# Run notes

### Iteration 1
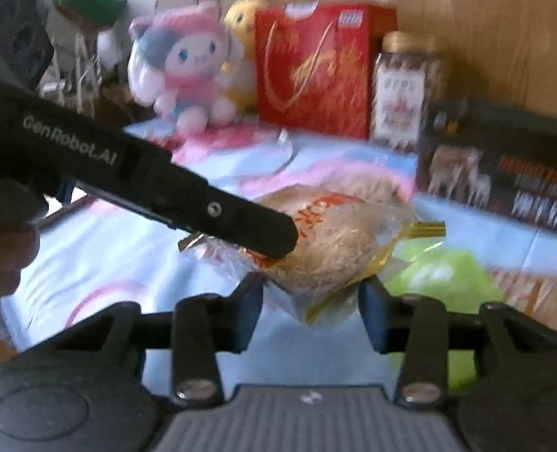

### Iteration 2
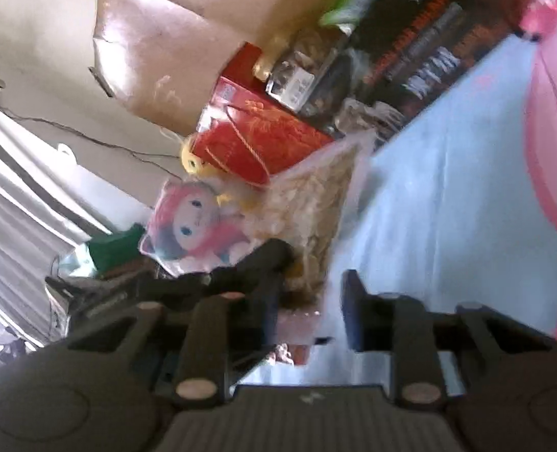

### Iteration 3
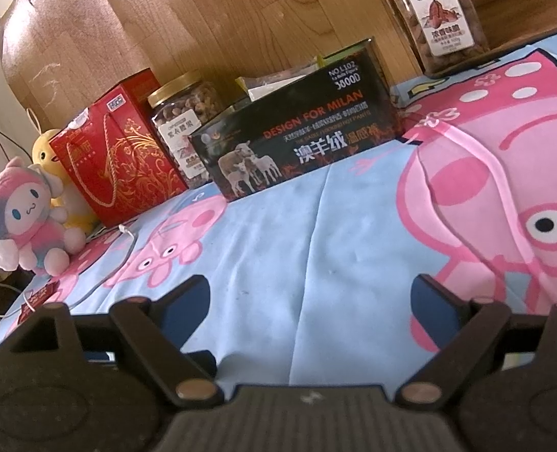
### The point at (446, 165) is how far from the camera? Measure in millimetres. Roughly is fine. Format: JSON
{"answer_mm": 229}

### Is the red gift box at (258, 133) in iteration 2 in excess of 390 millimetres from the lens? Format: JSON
{"answer": true}

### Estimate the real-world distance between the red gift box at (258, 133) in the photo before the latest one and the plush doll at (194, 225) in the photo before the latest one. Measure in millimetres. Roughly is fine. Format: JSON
{"answer_mm": 194}

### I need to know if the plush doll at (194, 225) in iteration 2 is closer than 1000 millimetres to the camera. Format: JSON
{"answer": true}

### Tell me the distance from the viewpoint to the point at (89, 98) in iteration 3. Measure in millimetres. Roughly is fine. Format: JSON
{"answer_mm": 651}

